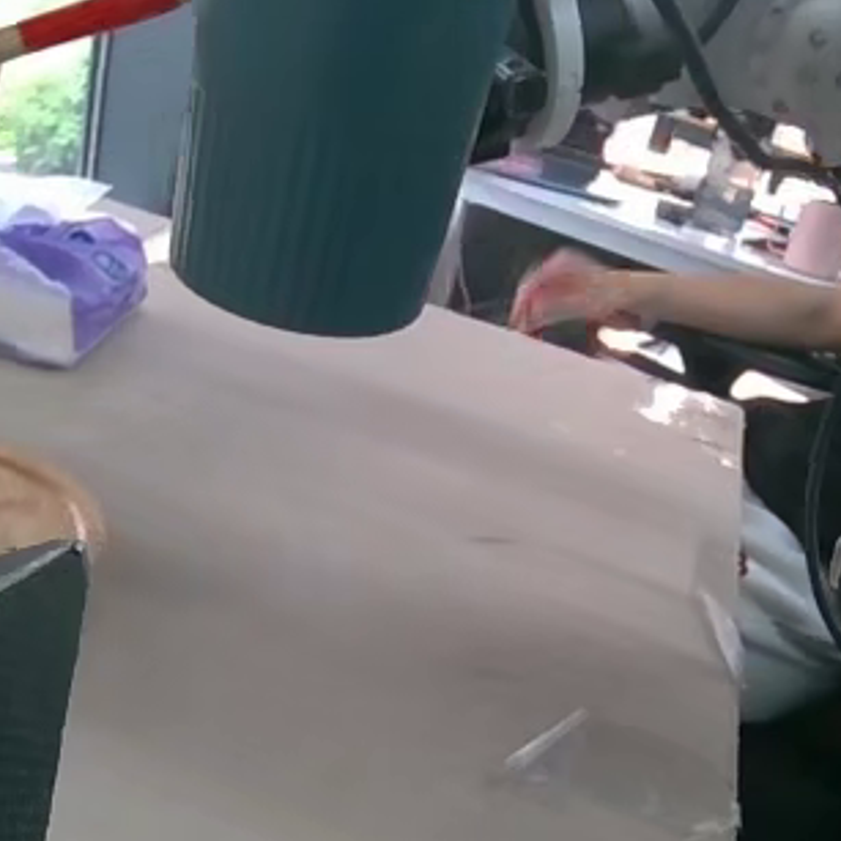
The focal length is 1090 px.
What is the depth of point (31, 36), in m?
0.293
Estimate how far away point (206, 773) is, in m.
0.306
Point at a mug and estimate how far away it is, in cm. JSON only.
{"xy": [338, 113], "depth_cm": 28.2}
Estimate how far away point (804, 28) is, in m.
0.338
